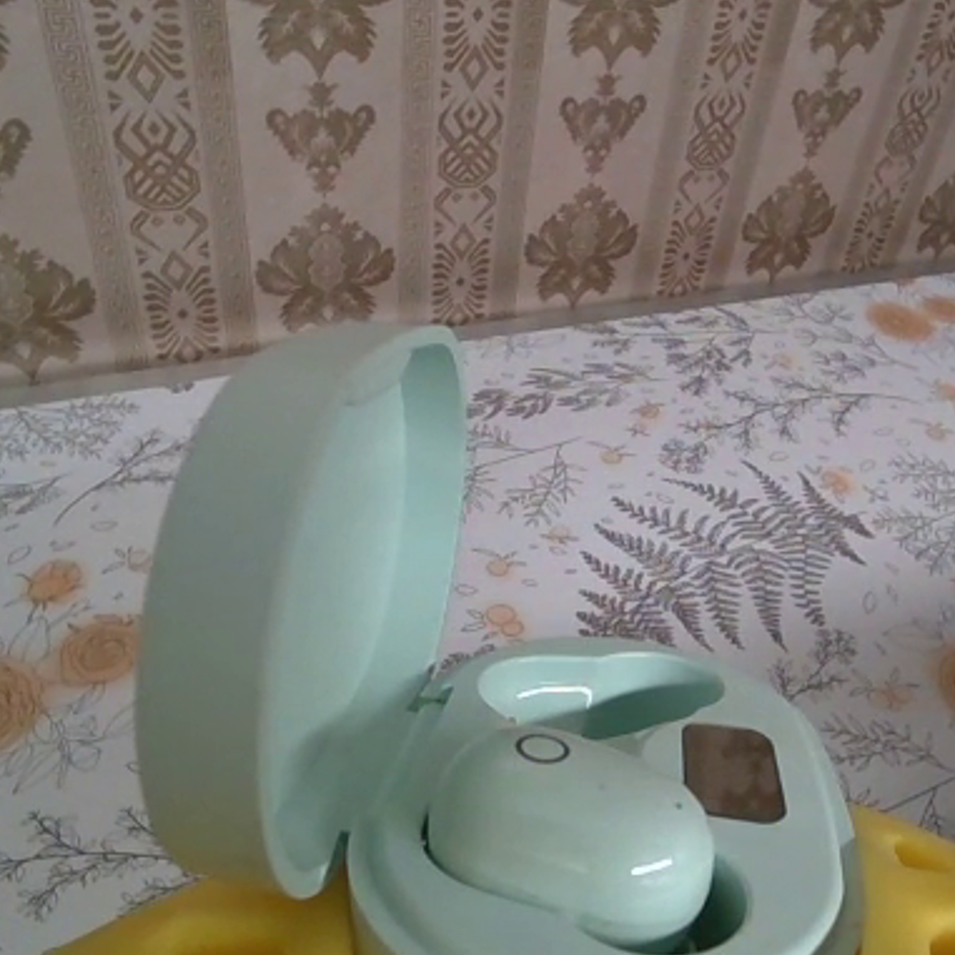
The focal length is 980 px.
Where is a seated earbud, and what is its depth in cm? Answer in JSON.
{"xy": [555, 820], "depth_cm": 6.7}
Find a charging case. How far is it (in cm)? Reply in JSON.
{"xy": [299, 725], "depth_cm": 8.0}
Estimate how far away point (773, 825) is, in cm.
7.7
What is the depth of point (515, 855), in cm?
6.5
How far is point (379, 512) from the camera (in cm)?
9.9
